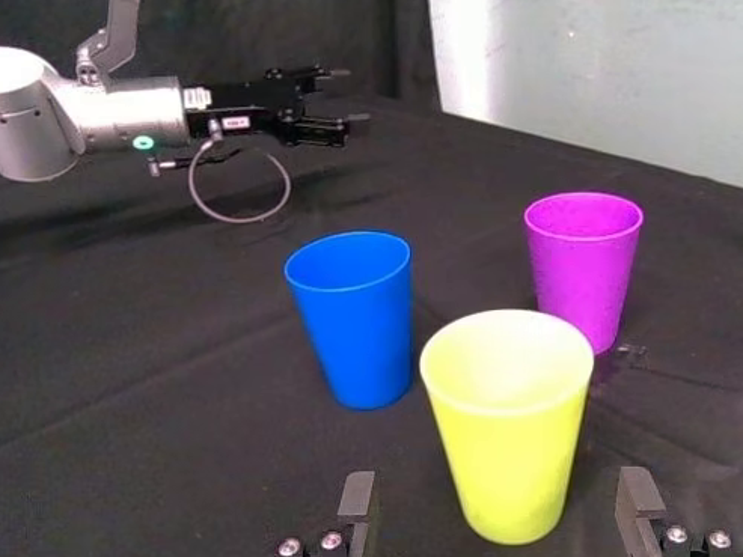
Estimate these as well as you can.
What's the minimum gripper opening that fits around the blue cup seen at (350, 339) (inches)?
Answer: It measures about 2.1 inches.
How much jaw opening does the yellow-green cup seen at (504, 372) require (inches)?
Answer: That'd be about 2.1 inches.
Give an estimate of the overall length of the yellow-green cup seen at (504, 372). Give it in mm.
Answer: Roughly 92 millimeters at its longest.
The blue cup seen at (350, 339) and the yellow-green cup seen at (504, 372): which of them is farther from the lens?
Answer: The blue cup is further.
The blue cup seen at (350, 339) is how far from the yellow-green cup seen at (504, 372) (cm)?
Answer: approx 8.3 centimeters
